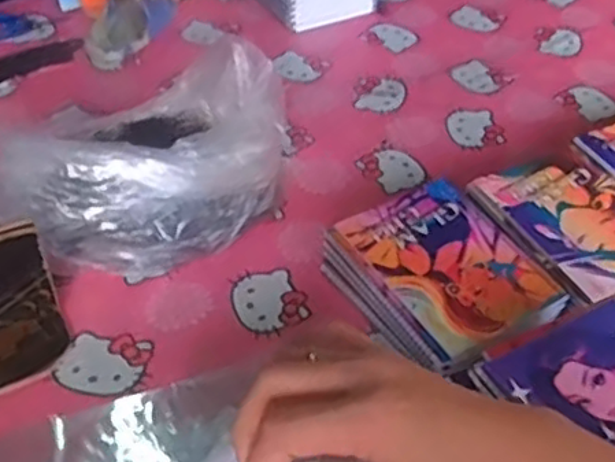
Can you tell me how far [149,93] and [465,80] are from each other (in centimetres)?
45.1

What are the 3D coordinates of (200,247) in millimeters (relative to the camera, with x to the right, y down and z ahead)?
(-112, 17, 825)

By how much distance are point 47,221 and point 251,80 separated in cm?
26.7

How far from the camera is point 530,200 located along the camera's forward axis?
86.6 centimetres

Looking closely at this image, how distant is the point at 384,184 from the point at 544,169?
0.19 m

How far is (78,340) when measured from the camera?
0.76 meters

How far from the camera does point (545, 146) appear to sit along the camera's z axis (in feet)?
3.29

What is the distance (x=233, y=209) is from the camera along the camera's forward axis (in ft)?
2.73

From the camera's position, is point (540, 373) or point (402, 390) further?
point (540, 373)

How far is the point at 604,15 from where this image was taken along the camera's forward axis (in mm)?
1273

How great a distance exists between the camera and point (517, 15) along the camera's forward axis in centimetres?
127.2

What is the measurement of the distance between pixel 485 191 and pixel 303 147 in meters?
0.25

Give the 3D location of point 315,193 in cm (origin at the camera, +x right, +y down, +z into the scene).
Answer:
(1.0, -4.4, 93.0)

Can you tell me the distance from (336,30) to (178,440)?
736 millimetres

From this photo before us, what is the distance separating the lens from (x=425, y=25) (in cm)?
124.1

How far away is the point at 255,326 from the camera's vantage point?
0.79 metres

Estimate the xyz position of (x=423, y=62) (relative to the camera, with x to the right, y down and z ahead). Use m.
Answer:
(0.174, -0.252, 1.156)

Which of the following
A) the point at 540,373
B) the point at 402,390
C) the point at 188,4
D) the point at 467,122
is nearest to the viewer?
the point at 402,390

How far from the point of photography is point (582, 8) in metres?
1.29

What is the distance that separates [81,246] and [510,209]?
18.16 inches

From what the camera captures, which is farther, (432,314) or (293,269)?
(293,269)

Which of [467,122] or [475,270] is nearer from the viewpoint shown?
[475,270]

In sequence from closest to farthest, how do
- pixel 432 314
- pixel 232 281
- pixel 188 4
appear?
pixel 432 314
pixel 232 281
pixel 188 4
